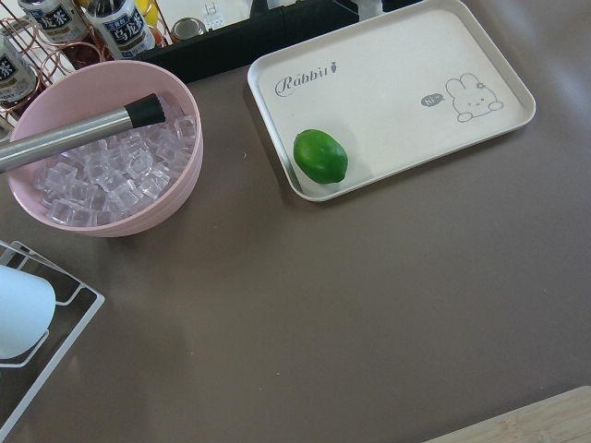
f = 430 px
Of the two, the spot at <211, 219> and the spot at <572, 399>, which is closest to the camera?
The spot at <572, 399>
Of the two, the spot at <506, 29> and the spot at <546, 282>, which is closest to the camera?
The spot at <546, 282>
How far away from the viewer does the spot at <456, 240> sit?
465 millimeters
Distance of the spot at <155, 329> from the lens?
454 millimeters
